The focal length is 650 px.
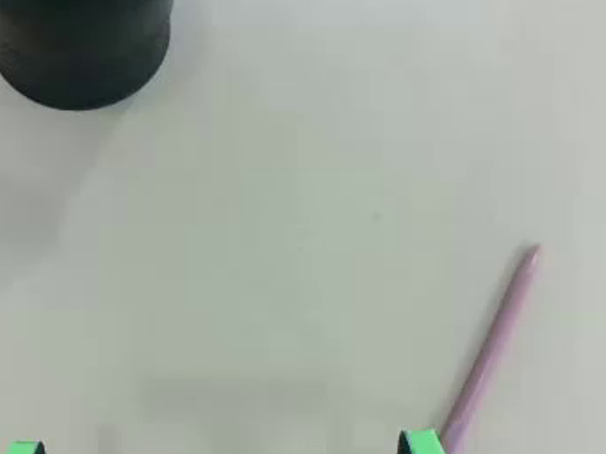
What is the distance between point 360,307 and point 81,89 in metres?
0.150

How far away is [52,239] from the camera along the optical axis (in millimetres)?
250

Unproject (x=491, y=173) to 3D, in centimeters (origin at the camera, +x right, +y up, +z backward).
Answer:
(9.5, 2.7, -31.6)

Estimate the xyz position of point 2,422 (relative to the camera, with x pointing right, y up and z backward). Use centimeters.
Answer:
(-11.8, -7.8, -22.9)

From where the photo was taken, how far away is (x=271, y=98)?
290 millimetres

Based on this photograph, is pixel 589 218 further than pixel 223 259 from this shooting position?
Yes

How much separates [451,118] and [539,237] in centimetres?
7.5

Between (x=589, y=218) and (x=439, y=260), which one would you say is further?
(x=589, y=218)

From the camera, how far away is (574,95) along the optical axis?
0.346 m

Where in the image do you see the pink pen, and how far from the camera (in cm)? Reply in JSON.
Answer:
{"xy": [489, 349], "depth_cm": 29.2}

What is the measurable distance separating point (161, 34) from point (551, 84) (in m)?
0.217

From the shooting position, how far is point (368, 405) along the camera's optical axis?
0.900ft

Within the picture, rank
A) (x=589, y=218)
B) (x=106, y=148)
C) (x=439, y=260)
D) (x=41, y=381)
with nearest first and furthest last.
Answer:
(x=41, y=381) < (x=106, y=148) < (x=439, y=260) < (x=589, y=218)

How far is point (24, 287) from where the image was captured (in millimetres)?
243

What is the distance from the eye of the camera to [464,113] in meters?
0.319

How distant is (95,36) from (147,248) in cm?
9.1

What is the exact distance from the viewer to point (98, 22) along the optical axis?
200mm

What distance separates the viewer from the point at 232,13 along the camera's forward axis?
0.294m
